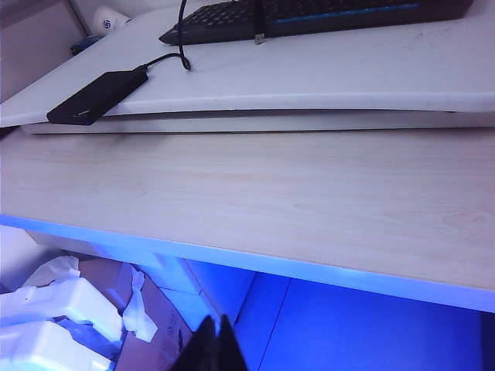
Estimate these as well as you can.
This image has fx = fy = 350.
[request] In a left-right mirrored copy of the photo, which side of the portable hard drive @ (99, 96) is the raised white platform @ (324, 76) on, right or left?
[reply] left
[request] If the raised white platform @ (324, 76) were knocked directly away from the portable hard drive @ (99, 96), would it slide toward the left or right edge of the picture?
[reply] right
